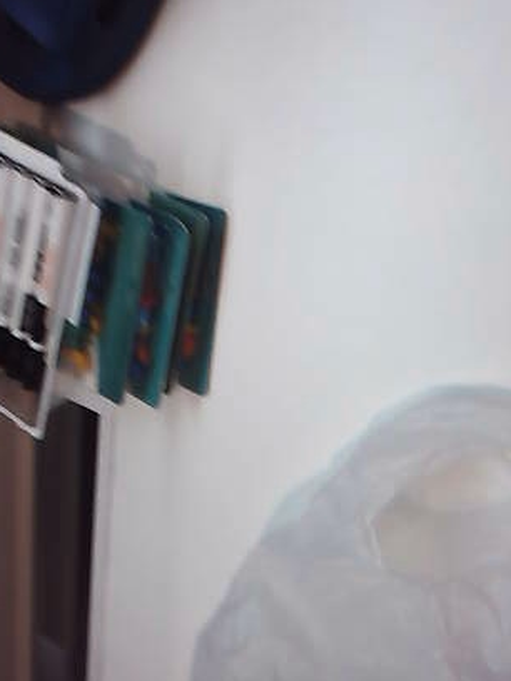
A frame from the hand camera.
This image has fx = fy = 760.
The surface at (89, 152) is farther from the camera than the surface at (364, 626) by 11.0 centimeters.
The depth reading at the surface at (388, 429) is 40.8 centimeters.
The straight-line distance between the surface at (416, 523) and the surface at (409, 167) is 20.7 centimeters.
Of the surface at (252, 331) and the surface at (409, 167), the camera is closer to the surface at (409, 167).
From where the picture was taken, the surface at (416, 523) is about 45.0 centimeters away.
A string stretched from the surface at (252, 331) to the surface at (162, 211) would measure 9.4 centimeters.
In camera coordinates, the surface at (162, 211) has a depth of 47.0 centimeters.
